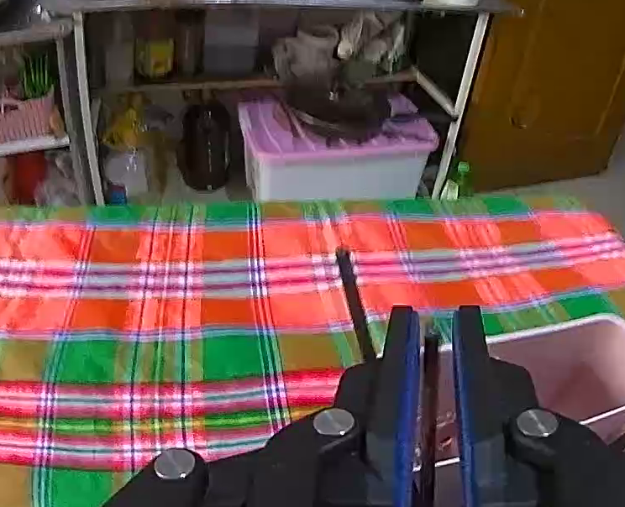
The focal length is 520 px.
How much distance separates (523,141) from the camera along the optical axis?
1.69 meters

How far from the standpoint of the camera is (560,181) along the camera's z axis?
1.90 meters

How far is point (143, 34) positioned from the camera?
1.29 meters

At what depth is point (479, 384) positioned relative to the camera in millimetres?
90

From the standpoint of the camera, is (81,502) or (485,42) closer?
(81,502)

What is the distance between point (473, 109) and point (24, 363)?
4.863 ft

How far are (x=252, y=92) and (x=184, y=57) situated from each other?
0.24 m

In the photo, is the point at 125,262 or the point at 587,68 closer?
the point at 125,262

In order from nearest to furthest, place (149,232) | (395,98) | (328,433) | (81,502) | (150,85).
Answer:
(328,433) < (81,502) < (149,232) < (150,85) < (395,98)

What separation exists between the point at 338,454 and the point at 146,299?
0.37 meters

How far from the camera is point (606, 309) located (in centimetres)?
41.7

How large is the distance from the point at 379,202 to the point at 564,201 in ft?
0.79

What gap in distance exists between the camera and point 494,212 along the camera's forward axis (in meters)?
0.55

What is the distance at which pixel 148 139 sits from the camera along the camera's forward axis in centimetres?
148.3

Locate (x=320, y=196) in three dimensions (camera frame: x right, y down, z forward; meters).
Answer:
(0.021, -0.156, 1.417)

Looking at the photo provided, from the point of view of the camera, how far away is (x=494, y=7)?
1.17 meters

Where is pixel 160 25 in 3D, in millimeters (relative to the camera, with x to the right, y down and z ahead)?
(-455, -606, 1303)

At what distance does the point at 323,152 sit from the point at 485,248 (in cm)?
88.1

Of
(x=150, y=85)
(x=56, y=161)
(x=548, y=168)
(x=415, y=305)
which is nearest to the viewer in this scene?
(x=415, y=305)

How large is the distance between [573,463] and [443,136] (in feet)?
4.94

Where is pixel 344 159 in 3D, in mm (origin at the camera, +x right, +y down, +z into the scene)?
(81, -247, 1346)

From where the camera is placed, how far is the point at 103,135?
1.40m

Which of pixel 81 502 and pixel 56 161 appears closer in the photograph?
pixel 81 502
